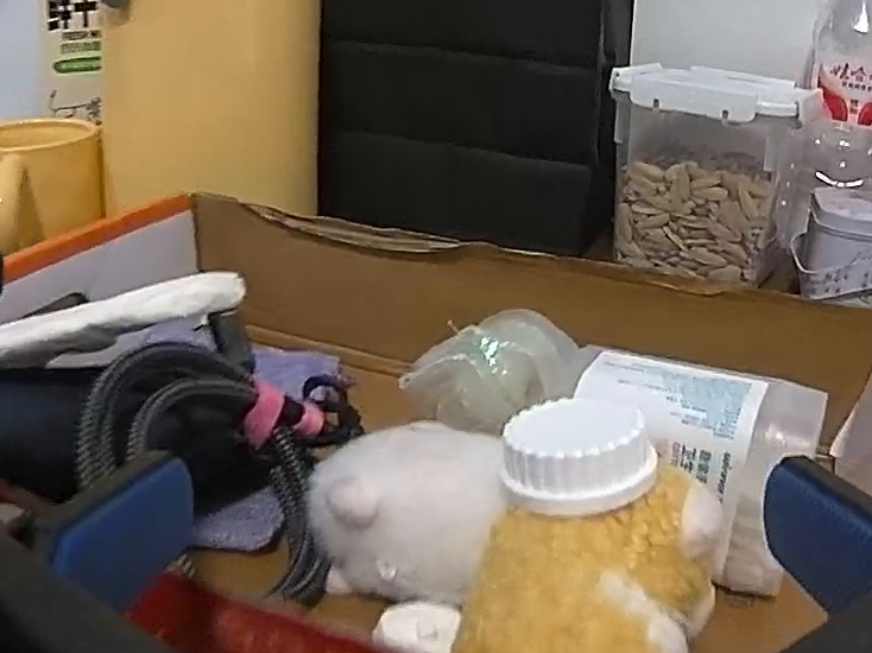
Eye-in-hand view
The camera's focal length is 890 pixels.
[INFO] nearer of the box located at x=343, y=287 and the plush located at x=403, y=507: The plush
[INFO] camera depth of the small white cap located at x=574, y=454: 212 mm
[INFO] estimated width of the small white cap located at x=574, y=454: 39 mm
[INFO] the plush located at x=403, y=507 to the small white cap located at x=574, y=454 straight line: 51 mm
